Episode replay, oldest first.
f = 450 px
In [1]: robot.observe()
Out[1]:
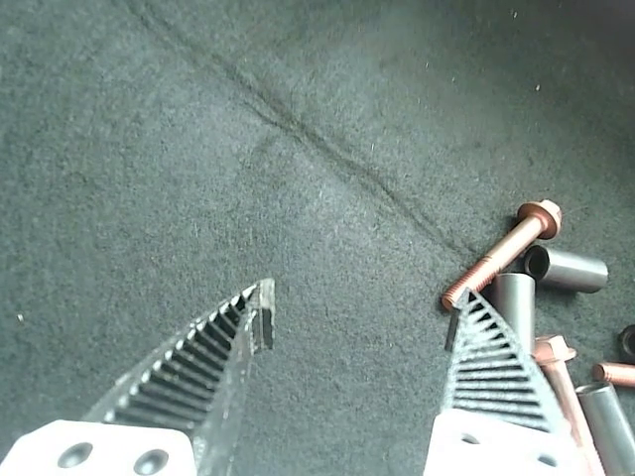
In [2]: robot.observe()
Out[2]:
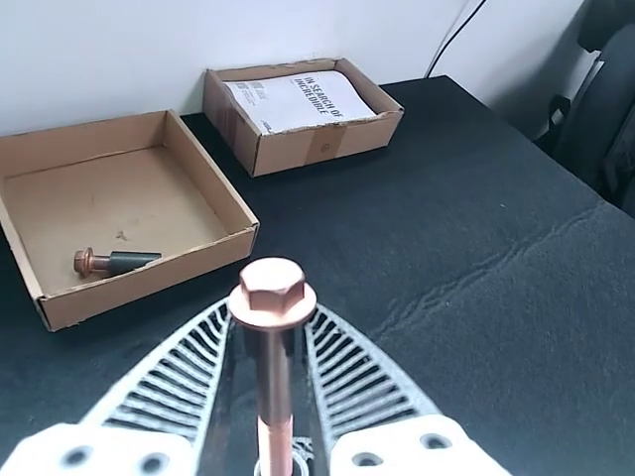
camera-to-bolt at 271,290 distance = 4.3 inches
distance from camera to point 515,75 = 32.1 inches
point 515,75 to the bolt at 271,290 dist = 33.7 inches
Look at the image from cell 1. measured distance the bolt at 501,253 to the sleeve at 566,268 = 1.1 inches
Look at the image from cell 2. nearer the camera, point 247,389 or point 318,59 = Point 247,389
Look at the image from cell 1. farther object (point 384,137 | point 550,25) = Point 550,25
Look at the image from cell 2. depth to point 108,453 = 2.8 inches
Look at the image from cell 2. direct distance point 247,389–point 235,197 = 5.4 inches
